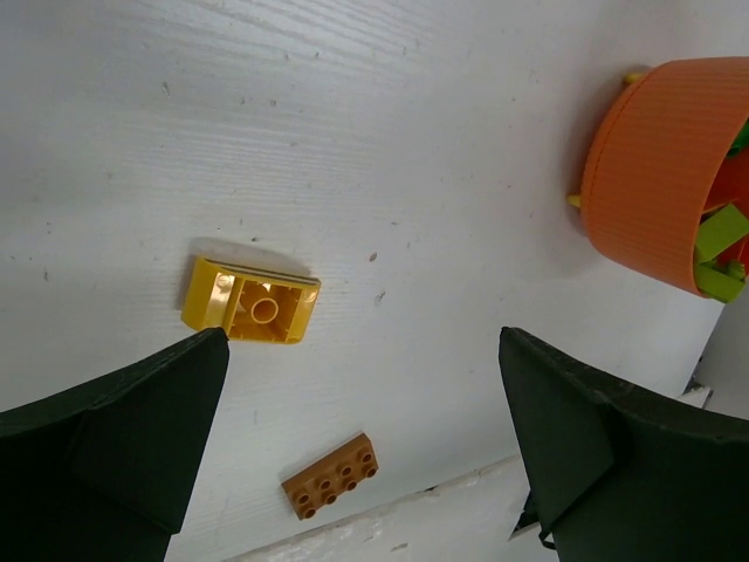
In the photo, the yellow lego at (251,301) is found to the left of the gripper.
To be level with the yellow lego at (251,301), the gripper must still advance 1.8 in.
